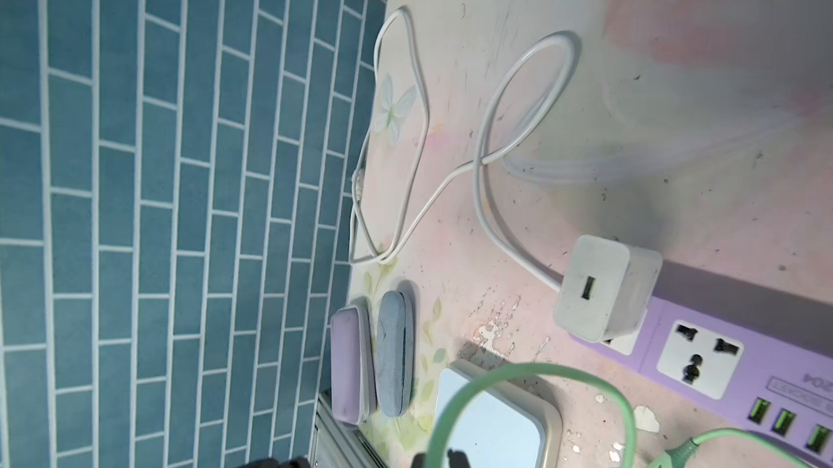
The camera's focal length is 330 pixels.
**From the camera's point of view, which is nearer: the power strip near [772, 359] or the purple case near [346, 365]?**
The power strip.

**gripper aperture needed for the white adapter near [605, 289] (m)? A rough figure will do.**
0.06 meters.

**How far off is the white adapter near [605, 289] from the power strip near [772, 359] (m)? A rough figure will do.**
0.09 meters.

